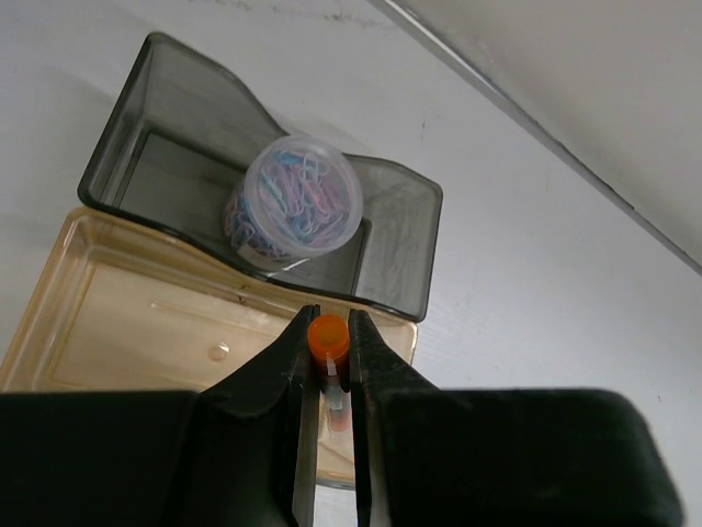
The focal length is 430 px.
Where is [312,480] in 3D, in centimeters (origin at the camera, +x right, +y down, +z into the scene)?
(-1.1, 5.6, 11.4)

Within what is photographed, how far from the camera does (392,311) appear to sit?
208mm

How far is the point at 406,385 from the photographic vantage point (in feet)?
0.270

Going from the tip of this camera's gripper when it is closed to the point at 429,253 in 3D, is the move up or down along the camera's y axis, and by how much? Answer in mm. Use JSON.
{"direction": "up", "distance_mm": 25}

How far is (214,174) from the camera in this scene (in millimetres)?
241

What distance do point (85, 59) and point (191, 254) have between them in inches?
4.92

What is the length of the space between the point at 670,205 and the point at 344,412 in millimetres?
492

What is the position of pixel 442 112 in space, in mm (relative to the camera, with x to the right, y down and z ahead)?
(70, -123, 336)

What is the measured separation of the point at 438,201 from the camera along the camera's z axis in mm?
237

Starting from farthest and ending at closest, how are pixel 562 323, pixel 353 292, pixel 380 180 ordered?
pixel 562 323, pixel 353 292, pixel 380 180

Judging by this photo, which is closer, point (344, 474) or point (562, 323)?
point (344, 474)

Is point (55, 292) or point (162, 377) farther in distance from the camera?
point (162, 377)

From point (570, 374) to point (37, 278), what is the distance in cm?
39.9

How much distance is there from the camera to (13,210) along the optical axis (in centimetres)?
19.3

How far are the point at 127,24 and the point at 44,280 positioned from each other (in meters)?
0.156

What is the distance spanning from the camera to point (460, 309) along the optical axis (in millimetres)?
323

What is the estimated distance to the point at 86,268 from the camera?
204 millimetres

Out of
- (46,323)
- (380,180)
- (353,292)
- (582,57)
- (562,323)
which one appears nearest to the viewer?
(46,323)

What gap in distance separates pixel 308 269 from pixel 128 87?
137mm

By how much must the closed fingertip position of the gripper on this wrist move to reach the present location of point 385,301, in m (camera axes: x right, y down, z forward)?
(0.024, 0.002, 0.098)

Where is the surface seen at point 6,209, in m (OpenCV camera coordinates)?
(-0.157, -0.027, 0.192)

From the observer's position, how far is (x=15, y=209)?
19.4 centimetres

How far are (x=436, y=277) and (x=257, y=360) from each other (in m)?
0.234

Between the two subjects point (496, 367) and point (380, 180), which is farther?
point (496, 367)

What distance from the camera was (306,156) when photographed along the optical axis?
0.213 meters

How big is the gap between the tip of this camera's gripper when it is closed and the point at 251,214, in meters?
0.077

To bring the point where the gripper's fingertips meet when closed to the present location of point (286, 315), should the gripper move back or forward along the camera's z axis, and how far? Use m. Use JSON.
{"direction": "forward", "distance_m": 0.103}
